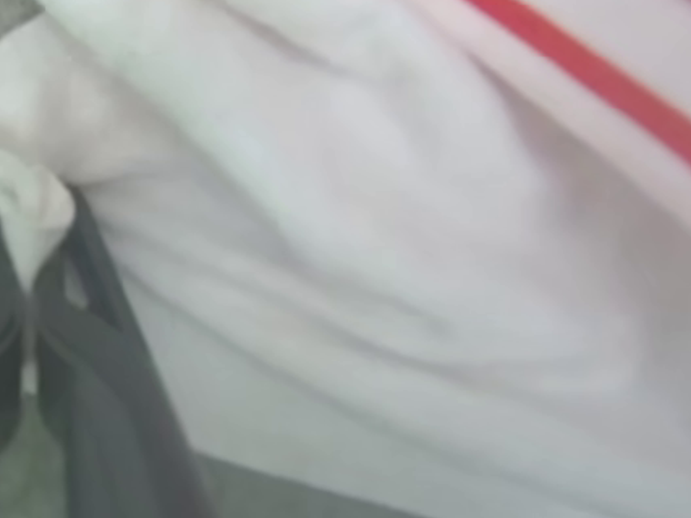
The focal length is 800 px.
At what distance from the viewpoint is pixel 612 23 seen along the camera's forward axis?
0.11m

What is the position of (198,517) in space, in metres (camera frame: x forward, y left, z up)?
(0.063, 0.011, -0.020)

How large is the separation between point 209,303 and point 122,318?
0.02m

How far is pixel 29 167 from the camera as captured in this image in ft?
0.28

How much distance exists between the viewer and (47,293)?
0.256 ft

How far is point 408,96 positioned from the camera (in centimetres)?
9.8

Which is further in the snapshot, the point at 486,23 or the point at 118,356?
the point at 486,23

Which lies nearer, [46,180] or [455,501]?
[46,180]

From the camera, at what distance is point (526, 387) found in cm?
10.6

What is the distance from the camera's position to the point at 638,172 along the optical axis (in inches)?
4.31

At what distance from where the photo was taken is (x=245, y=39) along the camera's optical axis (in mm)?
92

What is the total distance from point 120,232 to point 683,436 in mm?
71

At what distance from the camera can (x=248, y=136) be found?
3.51 inches

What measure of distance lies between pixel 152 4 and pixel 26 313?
38mm

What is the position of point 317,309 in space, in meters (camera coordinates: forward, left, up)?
(0.098, 0.003, -0.006)

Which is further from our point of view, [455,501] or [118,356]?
[455,501]

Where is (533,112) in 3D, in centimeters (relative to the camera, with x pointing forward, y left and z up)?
(10.6, -2.2, 1.8)

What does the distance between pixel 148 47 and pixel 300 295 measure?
3.4cm

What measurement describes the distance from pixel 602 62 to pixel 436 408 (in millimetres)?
46

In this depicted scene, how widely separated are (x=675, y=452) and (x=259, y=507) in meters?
0.05

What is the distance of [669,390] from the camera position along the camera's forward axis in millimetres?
112
